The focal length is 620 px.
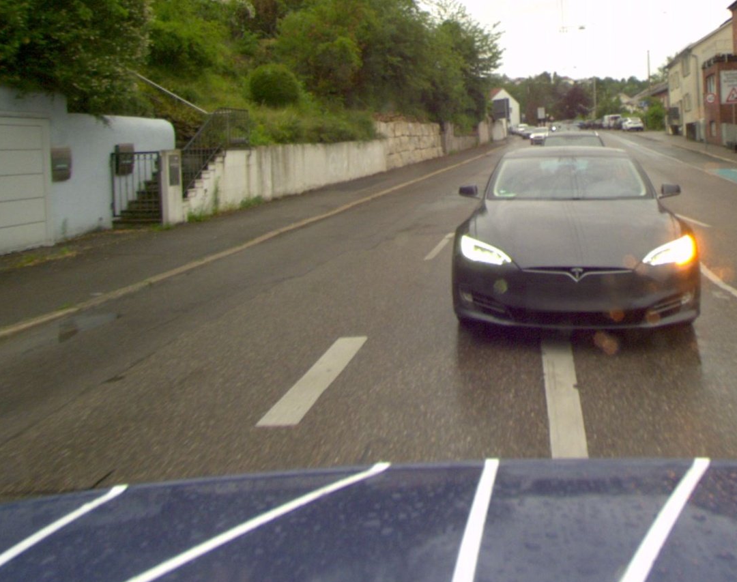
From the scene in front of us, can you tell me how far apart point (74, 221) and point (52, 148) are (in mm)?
1351

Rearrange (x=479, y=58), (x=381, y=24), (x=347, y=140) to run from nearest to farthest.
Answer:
(x=347, y=140) < (x=381, y=24) < (x=479, y=58)

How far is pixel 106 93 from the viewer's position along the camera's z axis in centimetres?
1059

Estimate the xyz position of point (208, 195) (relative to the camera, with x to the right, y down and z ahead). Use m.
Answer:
(-3.26, -2.09, 13.92)

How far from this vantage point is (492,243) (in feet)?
15.6

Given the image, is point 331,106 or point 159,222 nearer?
point 159,222

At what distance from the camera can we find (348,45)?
813 inches

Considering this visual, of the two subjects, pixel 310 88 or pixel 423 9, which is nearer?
pixel 310 88

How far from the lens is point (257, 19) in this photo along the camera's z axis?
88.1 feet

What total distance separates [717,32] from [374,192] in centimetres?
3374

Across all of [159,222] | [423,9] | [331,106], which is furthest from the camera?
[423,9]

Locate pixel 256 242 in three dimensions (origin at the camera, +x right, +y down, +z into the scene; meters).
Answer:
(-1.82, -0.89, 11.36)

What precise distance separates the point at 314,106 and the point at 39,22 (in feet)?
38.6

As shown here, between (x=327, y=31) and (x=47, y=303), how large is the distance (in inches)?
642

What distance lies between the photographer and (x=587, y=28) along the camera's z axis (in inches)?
1493

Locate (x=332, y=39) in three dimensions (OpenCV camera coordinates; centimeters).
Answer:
(-132, -907, 2197)

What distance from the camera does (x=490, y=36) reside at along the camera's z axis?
47217 millimetres

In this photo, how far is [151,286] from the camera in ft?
28.8

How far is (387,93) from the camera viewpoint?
29136mm

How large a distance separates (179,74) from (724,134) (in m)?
27.7

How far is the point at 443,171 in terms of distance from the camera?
25209 millimetres

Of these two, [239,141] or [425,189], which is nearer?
[239,141]

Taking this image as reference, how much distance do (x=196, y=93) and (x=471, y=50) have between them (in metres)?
34.4
